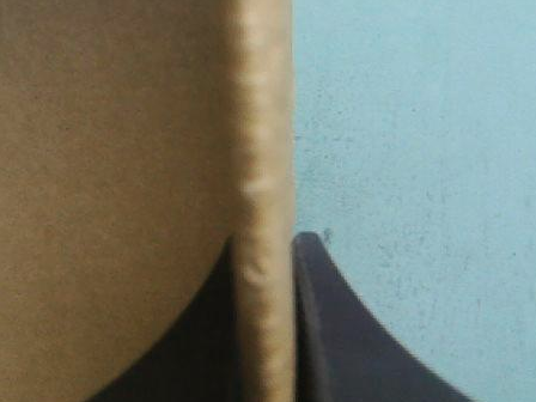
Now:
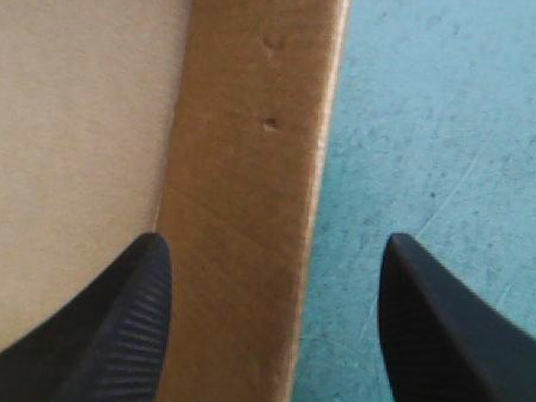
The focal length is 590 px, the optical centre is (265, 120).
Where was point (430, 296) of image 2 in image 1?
on the gripper
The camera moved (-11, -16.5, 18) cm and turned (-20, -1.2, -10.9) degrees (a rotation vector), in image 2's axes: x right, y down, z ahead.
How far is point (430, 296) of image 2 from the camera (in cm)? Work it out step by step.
Same point in image 1: it moves with the camera, so can't triangulate
Depth by eye ≈ 9.3 cm
